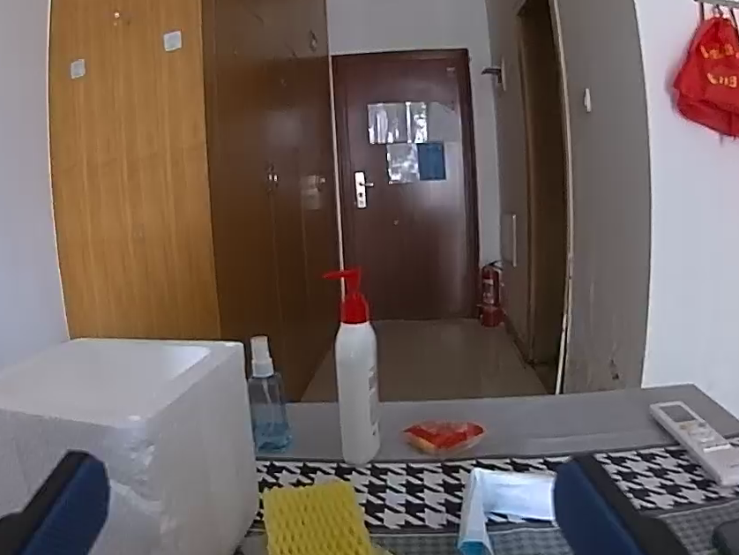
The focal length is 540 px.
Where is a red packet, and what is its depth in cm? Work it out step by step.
Location: (443, 434)
Edge pixels: (405, 438), (480, 438)
Size in pixels = 480 - 405 = 75 px
Actual size ≈ 8.1 cm
Distance = focal length * actual size / size in pixels = 540 * 8.1 / 75 = 58.3 cm
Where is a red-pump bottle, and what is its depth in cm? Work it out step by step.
Location: (356, 398)
Edge pixels: (353, 270), (359, 465)
Size in pixels = sqrt((359 - 353)^2 + (465 - 270)^2) = 195 px
Actual size ≈ 20.0 cm
Distance = focal length * actual size / size in pixels = 540 * 20.0 / 195 = 55.4 cm
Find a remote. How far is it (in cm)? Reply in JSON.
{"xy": [705, 437], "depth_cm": 46.1}
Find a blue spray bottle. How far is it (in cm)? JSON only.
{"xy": [267, 398], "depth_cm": 57.9}
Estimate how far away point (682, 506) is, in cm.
38.6
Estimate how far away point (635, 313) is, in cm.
142.7
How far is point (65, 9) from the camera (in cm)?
149.9
